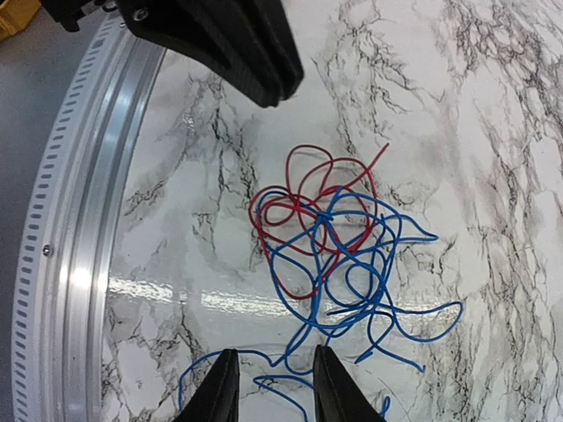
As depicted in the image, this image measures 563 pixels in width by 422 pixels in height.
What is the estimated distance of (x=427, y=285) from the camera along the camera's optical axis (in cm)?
17.9

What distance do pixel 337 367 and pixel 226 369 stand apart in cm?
3.2

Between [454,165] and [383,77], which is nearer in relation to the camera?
[454,165]

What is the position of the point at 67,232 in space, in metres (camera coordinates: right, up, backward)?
(-0.183, -0.021, -0.225)

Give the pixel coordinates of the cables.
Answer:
(329, 220)

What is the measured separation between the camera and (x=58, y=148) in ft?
0.839

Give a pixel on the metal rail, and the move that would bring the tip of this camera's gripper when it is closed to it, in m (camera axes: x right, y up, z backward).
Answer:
(70, 246), offset (-0.177, 0.020, -0.127)

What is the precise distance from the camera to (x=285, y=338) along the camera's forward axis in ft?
0.593

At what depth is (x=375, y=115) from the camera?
0.219m

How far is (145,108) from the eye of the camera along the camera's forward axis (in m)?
0.250

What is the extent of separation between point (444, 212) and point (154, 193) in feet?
0.704

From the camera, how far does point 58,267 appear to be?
21.7 centimetres

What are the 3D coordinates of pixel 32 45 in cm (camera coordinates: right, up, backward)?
(-40.1, 27.2, -34.1)

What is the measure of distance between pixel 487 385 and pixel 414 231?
0.128 meters

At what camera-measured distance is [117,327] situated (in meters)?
0.194

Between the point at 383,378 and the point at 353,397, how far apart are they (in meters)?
0.130

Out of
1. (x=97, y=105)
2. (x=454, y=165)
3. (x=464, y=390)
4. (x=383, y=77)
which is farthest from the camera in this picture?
(x=97, y=105)

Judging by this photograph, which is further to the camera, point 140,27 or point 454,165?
point 454,165

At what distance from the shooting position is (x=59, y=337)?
199 millimetres
